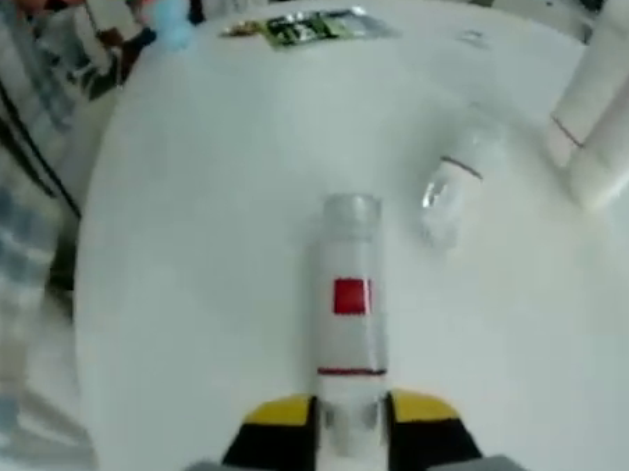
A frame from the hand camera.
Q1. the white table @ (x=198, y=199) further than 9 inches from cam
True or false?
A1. False.

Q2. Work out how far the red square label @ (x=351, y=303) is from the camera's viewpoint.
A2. 4.5 inches.

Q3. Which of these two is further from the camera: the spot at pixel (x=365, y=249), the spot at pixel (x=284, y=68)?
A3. The spot at pixel (x=284, y=68).

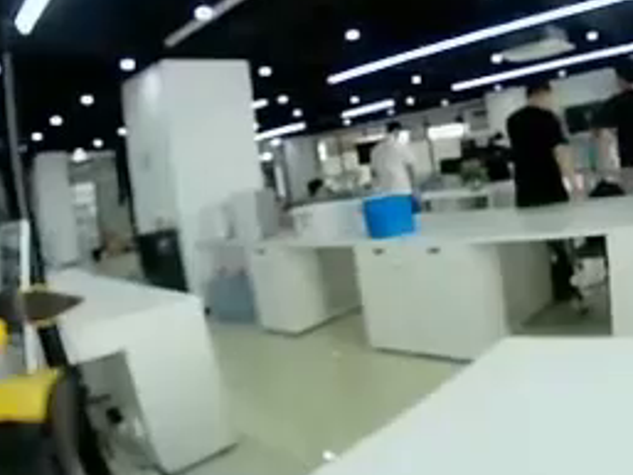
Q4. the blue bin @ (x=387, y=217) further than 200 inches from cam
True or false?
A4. False.

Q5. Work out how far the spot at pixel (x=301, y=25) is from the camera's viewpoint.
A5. 184.8 inches.

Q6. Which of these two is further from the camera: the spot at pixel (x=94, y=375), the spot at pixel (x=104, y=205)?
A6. The spot at pixel (x=104, y=205).

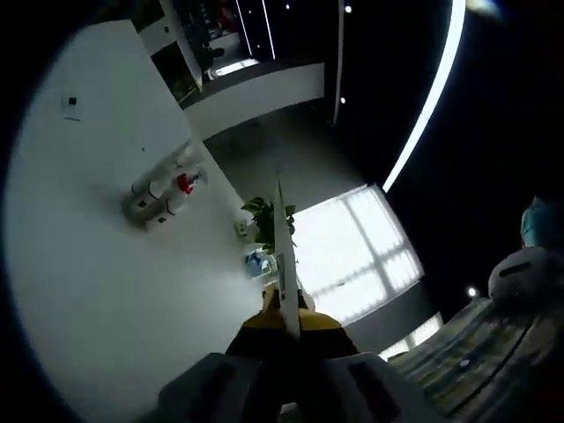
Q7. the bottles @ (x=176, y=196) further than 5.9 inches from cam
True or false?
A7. True.

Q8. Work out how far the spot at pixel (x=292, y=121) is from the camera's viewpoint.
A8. 126.2 inches.

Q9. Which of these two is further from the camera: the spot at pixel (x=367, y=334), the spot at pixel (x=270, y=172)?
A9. The spot at pixel (x=270, y=172).

